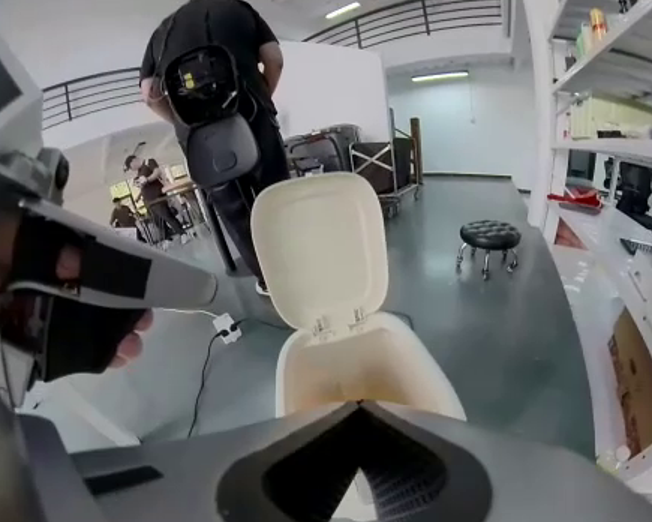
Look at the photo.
Q: What's the range from the camera to the lid at (x=318, y=249)? Round it. Spell it out.
A: Thirty-four centimetres.
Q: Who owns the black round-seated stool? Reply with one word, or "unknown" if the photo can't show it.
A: unknown
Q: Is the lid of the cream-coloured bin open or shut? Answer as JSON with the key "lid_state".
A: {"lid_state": "open"}
Q: Check whether the distance from the camera to the stool at (x=487, y=234) exceeds 40 centimetres. Reply YES or NO.
A: YES.
Q: Assess if the point at (x=337, y=125) is at a larger distance from the camera than the point at (x=213, y=374). Reply YES or NO.
A: YES.
Q: Which one's further back, the point at (x=215, y=326) or the point at (x=323, y=231)?
A: The point at (x=215, y=326).
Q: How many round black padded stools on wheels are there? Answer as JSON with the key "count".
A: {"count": 1}
